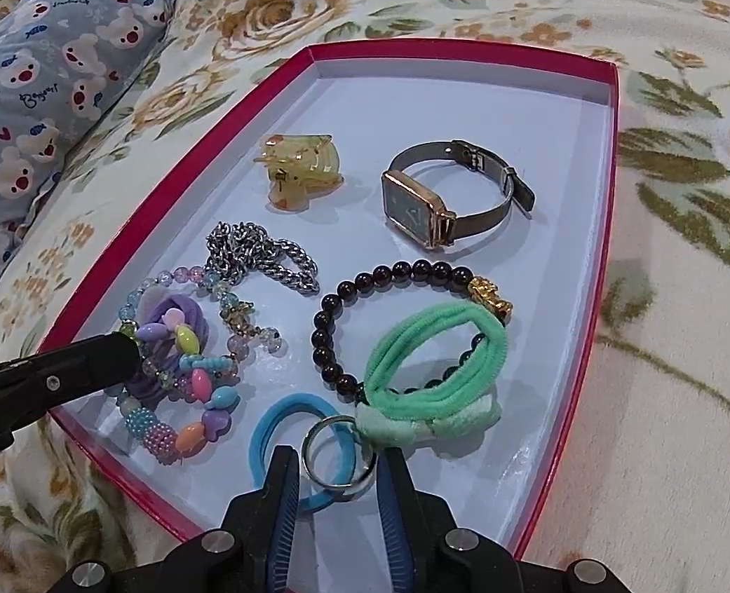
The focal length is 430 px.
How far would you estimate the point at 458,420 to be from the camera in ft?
0.39

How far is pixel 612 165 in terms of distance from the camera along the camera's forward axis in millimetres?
144

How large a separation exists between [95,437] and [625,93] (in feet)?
1.11

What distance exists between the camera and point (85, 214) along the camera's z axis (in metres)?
0.35

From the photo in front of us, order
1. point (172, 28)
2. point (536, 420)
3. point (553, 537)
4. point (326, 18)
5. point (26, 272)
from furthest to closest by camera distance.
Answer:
point (172, 28)
point (326, 18)
point (26, 272)
point (536, 420)
point (553, 537)

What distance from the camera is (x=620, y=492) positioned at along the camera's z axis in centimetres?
10.0

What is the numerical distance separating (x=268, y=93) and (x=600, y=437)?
0.884 feet

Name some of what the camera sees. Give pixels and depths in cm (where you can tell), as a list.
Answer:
- blue hair tie [285, 428]
- silver ring [334, 449]
- red-rimmed tray [543, 270]: 15.6 cm

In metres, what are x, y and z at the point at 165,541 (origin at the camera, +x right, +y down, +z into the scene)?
(-0.075, 0.091, 0.130)

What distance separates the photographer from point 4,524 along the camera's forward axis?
0.479 feet

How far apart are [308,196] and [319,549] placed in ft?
0.53

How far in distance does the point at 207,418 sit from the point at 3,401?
7.6cm

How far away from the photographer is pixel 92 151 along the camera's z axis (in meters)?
0.48

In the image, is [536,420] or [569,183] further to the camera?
[569,183]

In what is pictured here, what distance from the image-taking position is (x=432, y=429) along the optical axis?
4.72 inches

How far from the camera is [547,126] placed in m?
0.21

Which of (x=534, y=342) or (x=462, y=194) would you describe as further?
(x=462, y=194)

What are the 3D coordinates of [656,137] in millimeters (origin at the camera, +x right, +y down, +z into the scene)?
(157, -90, 183)
